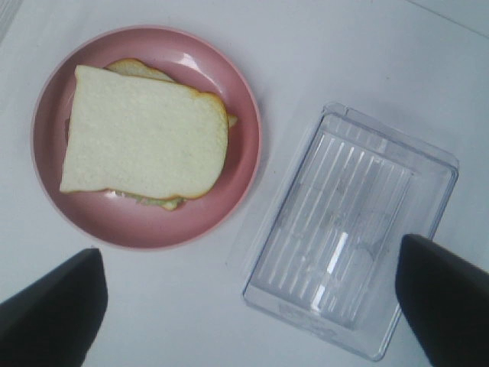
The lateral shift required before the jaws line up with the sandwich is 3.2 inches left.
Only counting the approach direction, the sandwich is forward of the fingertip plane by 8.5 inches.
